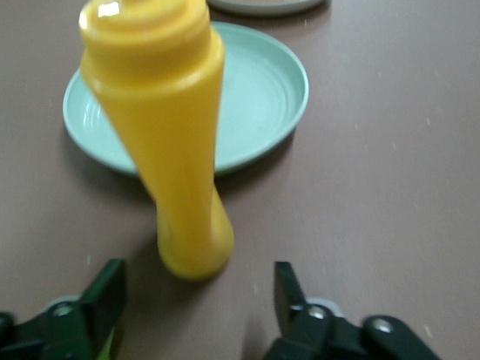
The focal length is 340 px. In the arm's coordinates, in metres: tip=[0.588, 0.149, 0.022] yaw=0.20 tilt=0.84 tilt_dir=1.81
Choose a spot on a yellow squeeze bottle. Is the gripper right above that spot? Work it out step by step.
Yellow squeeze bottle: pixel (153, 59)
Spot straight below the gripper: (201, 275)
Offset right in the picture ≈ 0.001 m
Offset up in the picture ≈ 0.003 m
Picture right, in the arm's axes = (cos(yaw), sin(yaw)) = (cos(0.20), sin(0.20)) = (0.980, 0.199)
Picture up, in the arm's axes = (-sin(yaw), cos(yaw)) = (-0.199, 0.980)
Move = offset right × picture right + offset up × picture up = 0.001 × (0.980, 0.199) + 0.003 × (-0.199, 0.980) = (0.000, 0.003) m
Goal = tip + move = (0.588, 0.149) + (0.000, 0.003) = (0.588, 0.152) m
Length of the move = √(0.000² + 0.003²) = 0.003 m
Lined up (within 0.02 m)? 0.003 < 0.02, so yes
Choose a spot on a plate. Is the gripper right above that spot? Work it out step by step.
Plate: pixel (266, 87)
Spot straight below the gripper: (201, 275)
Offset right in the picture ≈ 0.049 m
Offset up in the picture ≈ 0.176 m
Picture right, in the arm's axes = (cos(yaw), sin(yaw)) = (cos(0.20), sin(0.20)) = (0.980, 0.199)
Picture up, in the arm's axes = (-sin(yaw), cos(yaw)) = (-0.199, 0.980)
Move = offset right × picture right + offset up × picture up = 0.049 × (0.980, 0.199) + 0.176 × (-0.199, 0.980) = (0.013, 0.182) m
Goal = tip + move = (0.588, 0.149) + (0.013, 0.182) = (0.601, 0.331) m
Length of the move = √(0.013² + 0.182²) = 0.182 m
Lined up (within 0.02 m)? 0.182 ≥ 0.02, so no
